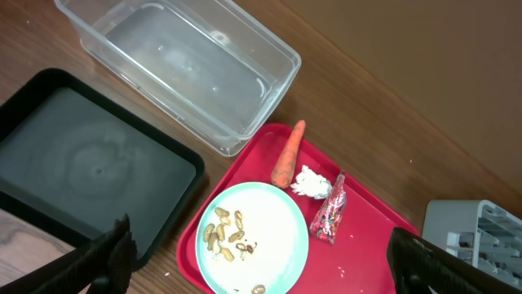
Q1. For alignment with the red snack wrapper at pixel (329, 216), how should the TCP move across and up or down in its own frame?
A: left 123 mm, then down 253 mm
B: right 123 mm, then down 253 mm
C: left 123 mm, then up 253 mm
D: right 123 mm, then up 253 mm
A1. B

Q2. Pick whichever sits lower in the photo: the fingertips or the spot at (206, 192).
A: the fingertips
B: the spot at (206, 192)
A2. A

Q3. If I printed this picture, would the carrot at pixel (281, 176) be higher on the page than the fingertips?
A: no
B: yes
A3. B

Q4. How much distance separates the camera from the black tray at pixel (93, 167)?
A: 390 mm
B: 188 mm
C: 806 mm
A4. A

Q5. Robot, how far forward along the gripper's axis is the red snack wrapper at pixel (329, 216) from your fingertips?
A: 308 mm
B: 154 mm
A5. A

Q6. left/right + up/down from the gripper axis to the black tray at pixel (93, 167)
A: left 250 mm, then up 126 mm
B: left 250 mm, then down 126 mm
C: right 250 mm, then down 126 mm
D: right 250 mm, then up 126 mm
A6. B

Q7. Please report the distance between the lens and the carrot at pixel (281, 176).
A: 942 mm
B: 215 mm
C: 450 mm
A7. C

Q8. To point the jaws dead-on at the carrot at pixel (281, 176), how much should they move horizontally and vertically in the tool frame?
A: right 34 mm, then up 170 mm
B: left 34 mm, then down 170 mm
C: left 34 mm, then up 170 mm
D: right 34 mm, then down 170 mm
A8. D

